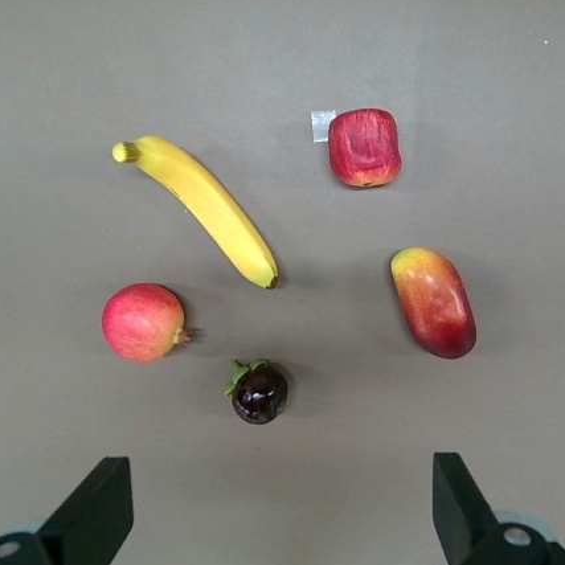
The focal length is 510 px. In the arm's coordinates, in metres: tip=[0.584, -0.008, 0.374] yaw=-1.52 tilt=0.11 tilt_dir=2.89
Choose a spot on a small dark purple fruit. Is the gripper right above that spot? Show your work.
Small dark purple fruit: at (256, 389)
Spot straight below the gripper: (319, 262)
Offset right in the picture ~ -0.065 m
Offset up in the picture ~ -0.123 m
Picture right, in the arm's axes = (cos(yaw), sin(yaw)) = (cos(-1.52), sin(-1.52)) = (0.051, -0.999)
Picture up, in the arm's axes = (-sin(yaw), cos(yaw)) = (0.999, 0.051)
Move = offset right * picture right + offset up * picture up = -0.065 * (0.051, -0.999) + (-0.123) * (0.999, 0.051) = (-0.126, 0.059) m
Goal = tip + move = (0.584, -0.008) + (-0.126, 0.059) = (0.458, 0.051) m
Length of the move = sqrt((-0.126)**2 + 0.059**2) = 0.139 m
Lined up (within 0.02 m)? 0.139 >= 0.02, so no
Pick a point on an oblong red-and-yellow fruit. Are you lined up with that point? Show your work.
Oblong red-and-yellow fruit: at (429, 286)
Spot straight below the gripper: (319, 262)
Offset right in the picture ~ 0.105 m
Offset up in the picture ~ -0.016 m
Picture right, in the arm's axes = (cos(yaw), sin(yaw)) = (cos(-1.52), sin(-1.52)) = (0.051, -0.999)
Picture up, in the arm's axes = (-sin(yaw), cos(yaw)) = (0.999, 0.051)
Move = offset right * picture right + offset up * picture up = 0.105 * (0.051, -0.999) + (-0.016) * (0.999, 0.051) = (-0.011, -0.106) m
Goal = tip + move = (0.584, -0.008) + (-0.011, -0.106) = (0.573, -0.114) m
Length of the move = sqrt((-0.011)**2 + (-0.106)**2) = 0.107 m
Lined up (within 0.02 m)? 0.107 >= 0.02, so no
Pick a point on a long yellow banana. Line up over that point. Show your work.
Long yellow banana: at (159, 158)
Spot straight below the gripper: (319, 262)
Offset right in the picture ~ -0.147 m
Offset up in the picture ~ 0.108 m
Picture right, in the arm's axes = (cos(yaw), sin(yaw)) = (cos(-1.52), sin(-1.52)) = (0.051, -0.999)
Picture up, in the arm's axes = (-sin(yaw), cos(yaw)) = (0.999, 0.051)
Move = offset right * picture right + offset up * picture up = -0.147 * (0.051, -0.999) + 0.108 * (0.999, 0.051) = (0.100, 0.152) m
Goal = tip + move = (0.584, -0.008) + (0.100, 0.152) = (0.684, 0.144) m
Length of the move = sqrt(0.100**2 + 0.152**2) = 0.182 m
Lined up before the move (within 0.02 m)? 0.182 >= 0.02, so no
